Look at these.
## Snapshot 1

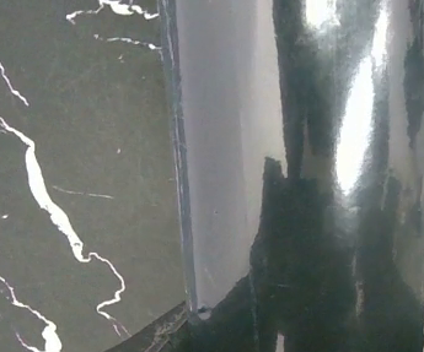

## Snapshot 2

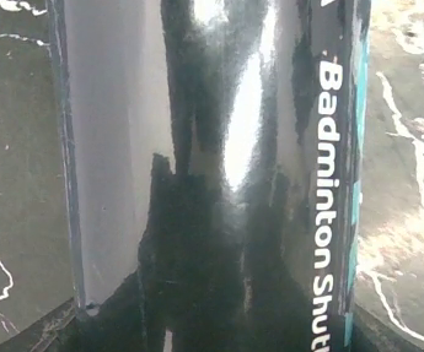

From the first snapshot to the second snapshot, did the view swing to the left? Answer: No.
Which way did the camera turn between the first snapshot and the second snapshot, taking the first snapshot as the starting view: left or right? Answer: Right.
